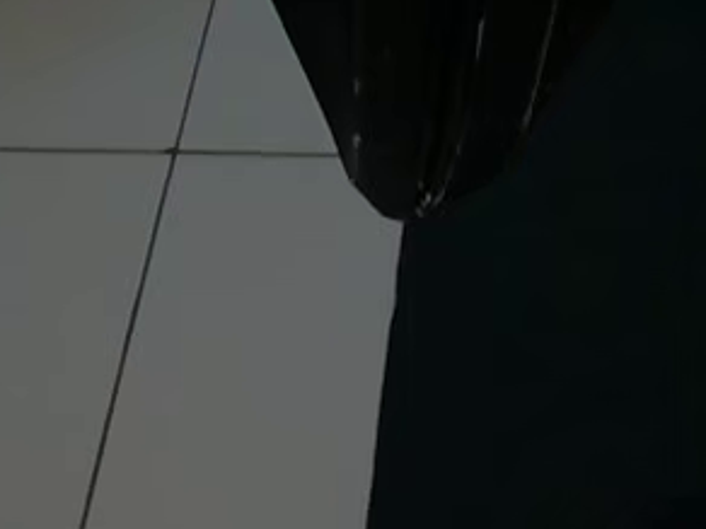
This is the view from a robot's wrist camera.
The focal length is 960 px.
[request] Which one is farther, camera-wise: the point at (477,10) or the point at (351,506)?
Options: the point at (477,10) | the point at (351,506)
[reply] the point at (351,506)
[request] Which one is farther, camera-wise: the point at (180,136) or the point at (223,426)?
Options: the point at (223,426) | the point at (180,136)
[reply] the point at (180,136)
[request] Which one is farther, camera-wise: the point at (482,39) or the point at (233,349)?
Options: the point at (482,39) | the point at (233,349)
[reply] the point at (233,349)
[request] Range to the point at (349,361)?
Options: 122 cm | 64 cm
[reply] 64 cm
